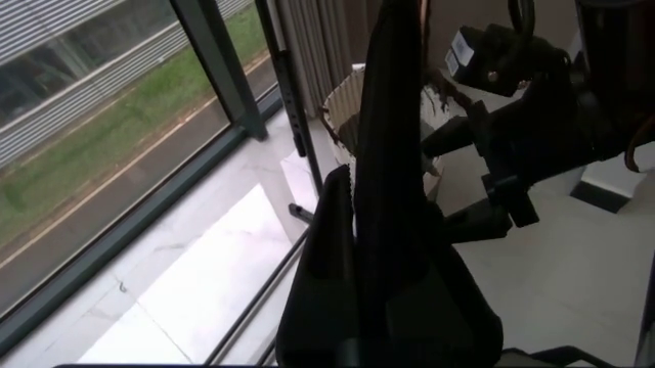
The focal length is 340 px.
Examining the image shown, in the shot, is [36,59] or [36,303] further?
[36,303]

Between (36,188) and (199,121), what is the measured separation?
0.613 meters

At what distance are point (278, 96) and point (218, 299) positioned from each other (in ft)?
3.239

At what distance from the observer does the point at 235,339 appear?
104.1cm

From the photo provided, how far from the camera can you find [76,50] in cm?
100.6

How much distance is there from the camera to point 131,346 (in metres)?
1.066

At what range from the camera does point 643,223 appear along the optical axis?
1071mm

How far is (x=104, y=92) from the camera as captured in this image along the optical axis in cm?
111.0

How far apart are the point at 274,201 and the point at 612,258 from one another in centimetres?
115.7

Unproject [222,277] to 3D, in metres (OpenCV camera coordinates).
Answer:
(-0.360, 0.323, 1.175)

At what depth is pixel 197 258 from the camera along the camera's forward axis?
4.055ft

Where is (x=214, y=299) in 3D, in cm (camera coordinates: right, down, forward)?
(-37.5, 38.5, 113.1)

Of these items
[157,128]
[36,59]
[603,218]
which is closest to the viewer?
[36,59]

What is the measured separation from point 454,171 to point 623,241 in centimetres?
56.9

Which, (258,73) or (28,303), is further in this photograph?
(258,73)

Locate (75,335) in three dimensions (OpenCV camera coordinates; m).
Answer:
(-0.838, 0.502, 1.108)

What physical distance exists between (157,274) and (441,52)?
160.0 cm

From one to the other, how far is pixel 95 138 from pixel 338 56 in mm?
1049

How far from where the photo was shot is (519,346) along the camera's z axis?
0.929m

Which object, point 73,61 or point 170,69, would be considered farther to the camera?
point 170,69

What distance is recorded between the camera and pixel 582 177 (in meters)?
1.109

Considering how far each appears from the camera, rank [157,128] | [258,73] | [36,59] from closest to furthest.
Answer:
1. [36,59]
2. [157,128]
3. [258,73]

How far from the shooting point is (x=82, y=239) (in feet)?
4.041
